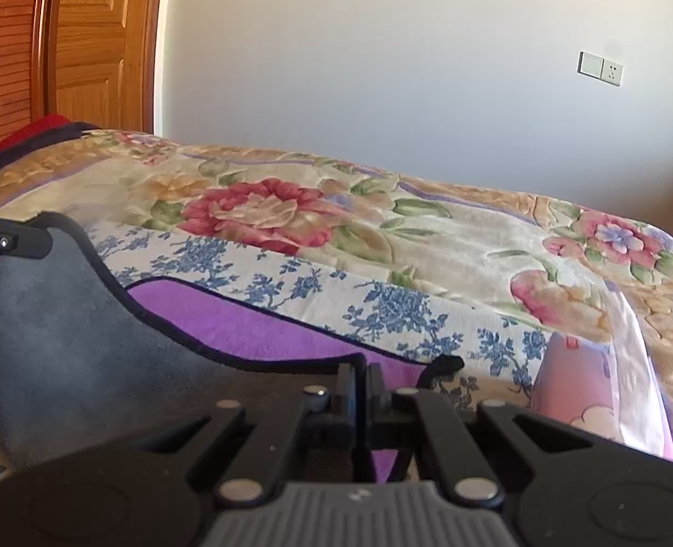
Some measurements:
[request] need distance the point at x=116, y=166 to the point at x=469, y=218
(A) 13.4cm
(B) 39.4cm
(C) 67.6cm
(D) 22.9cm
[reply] C
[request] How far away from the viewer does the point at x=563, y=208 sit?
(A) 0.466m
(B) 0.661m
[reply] B
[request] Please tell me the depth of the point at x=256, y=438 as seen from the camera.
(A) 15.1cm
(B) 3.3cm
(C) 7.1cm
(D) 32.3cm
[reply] C
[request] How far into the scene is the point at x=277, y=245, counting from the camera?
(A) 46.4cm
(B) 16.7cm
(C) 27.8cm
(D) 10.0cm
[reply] A
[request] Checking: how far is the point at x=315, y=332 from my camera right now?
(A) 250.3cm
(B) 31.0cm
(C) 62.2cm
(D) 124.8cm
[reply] B
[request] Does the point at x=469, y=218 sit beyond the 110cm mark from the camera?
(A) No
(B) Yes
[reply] A
